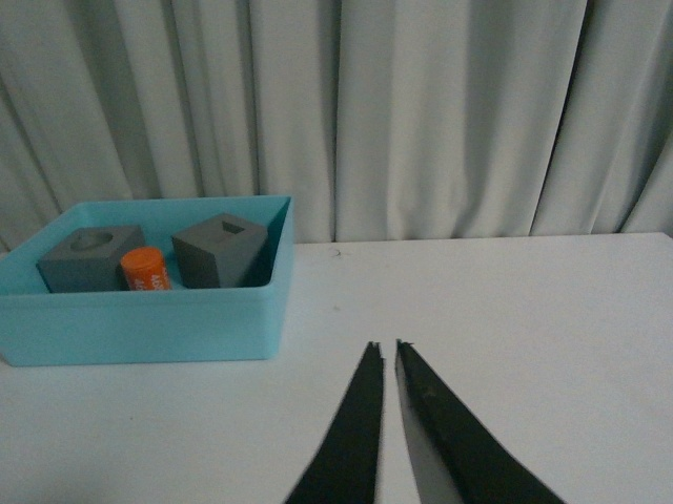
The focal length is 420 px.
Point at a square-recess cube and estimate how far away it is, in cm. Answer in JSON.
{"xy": [218, 251], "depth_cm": 50.2}
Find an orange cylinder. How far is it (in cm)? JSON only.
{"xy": [143, 265], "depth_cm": 48.6}
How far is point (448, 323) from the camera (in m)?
0.51
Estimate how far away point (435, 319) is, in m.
0.52
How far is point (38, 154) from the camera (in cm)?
59.7
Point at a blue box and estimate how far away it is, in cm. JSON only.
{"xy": [181, 324], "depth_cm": 42.7}
